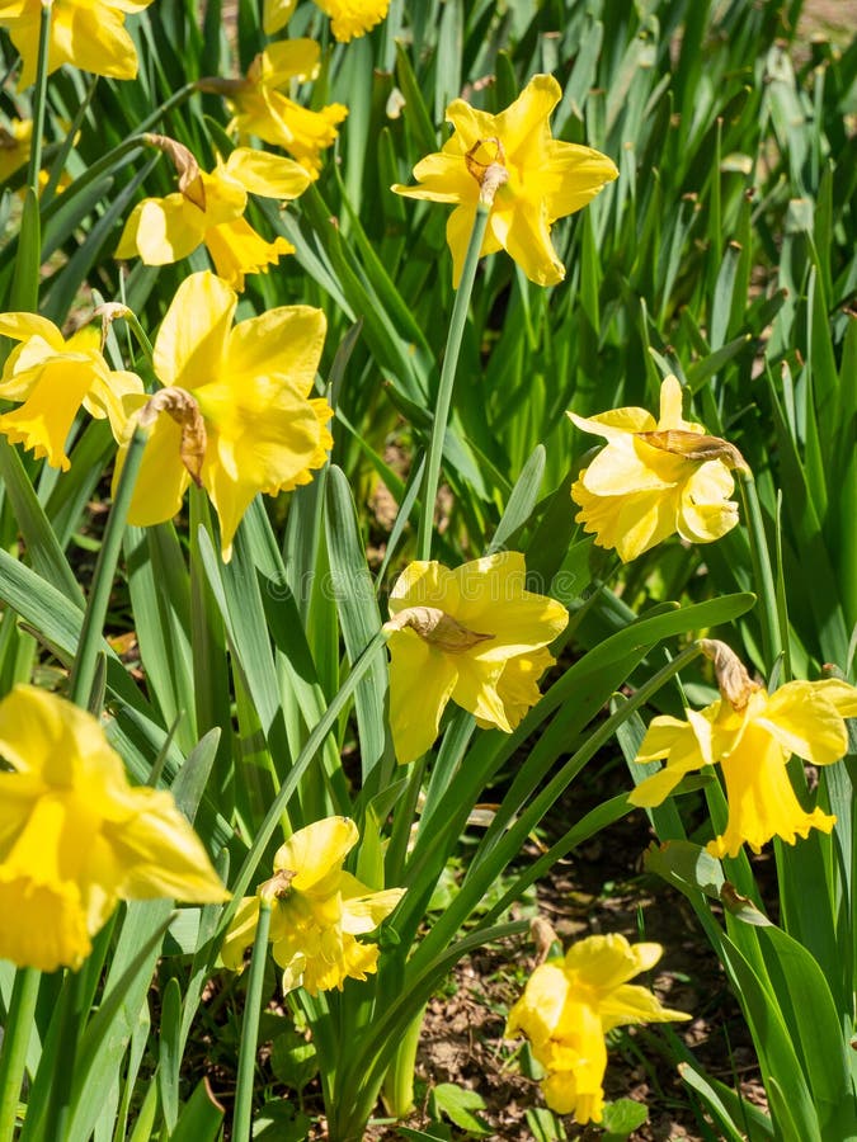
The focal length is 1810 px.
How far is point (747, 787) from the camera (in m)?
0.595
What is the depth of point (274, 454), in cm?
56.4
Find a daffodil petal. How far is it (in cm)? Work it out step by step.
Pixel: (417, 693)
Endpoints: (414, 760), (419, 637)
Span in pixels = √((419 − 414)² + (760 − 637)²) = 123 px
True span ≈ 4.3 cm
Distance = focal length × true span / span in pixels = 1810 × 4.3 / 123 = 63.3 cm
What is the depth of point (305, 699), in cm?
73.4
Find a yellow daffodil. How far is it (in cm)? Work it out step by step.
Pixel: (231, 405)
Endpoints: (224, 557), (267, 311)
Span in pixels = √((267 − 224)² + (557 − 311)²) = 250 px
True span ≈ 7.9 cm
Distance = focal length × true span / span in pixels = 1810 × 7.9 / 250 = 57.2 cm
